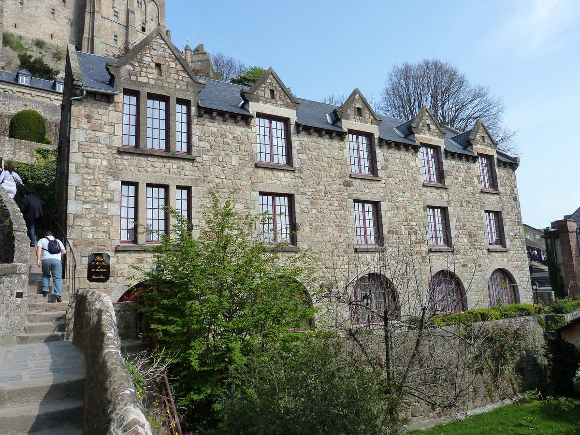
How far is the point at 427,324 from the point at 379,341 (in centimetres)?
138

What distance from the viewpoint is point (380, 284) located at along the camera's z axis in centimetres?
1323

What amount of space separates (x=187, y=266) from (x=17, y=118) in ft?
94.8

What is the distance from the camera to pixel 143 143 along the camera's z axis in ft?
34.9

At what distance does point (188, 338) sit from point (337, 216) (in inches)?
290

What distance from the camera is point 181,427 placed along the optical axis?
6.39 meters

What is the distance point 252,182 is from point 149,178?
9.56 feet

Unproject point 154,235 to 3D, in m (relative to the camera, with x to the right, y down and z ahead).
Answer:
(-3.53, 0.47, 10.47)

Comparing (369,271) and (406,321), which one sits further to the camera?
(369,271)

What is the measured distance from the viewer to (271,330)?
22.7 ft

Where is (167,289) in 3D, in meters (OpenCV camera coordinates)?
(-2.14, 1.26, 7.01)

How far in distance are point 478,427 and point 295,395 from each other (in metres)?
6.05

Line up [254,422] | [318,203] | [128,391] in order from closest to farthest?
[128,391] < [254,422] < [318,203]

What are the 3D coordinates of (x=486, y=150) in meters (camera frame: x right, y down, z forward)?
(8.51, -2.92, 17.38)

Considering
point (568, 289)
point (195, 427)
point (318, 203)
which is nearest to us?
point (195, 427)

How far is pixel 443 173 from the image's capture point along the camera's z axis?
51.9 ft

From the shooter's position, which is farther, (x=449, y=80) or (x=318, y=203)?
(x=449, y=80)

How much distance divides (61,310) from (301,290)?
465 cm

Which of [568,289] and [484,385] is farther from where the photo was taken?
[568,289]

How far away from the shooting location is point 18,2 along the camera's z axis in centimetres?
5012

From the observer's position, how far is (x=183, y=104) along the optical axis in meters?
11.6

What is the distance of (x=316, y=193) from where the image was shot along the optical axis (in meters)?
12.8

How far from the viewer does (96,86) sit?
10.3m
